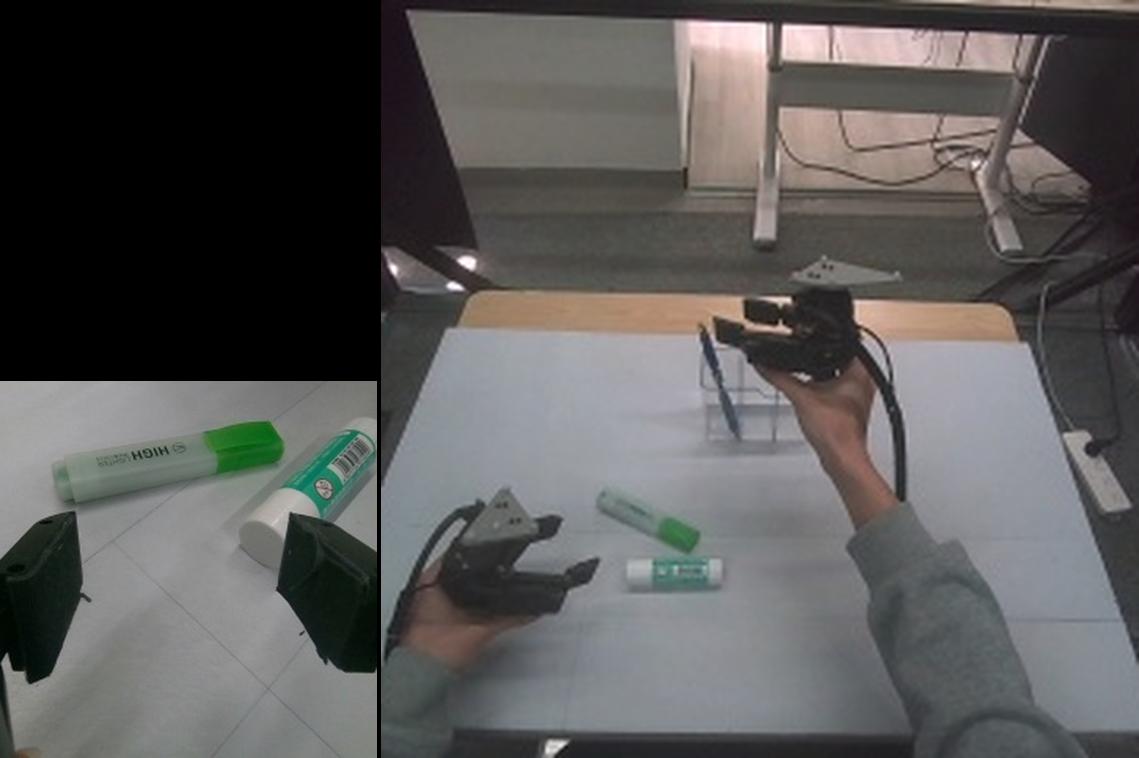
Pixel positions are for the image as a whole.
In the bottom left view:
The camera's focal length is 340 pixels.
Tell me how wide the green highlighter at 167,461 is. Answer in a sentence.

It measures about 0.9 inches.

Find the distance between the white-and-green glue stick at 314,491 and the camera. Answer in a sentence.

The white-and-green glue stick at 314,491 sits about 5.8 inches away.

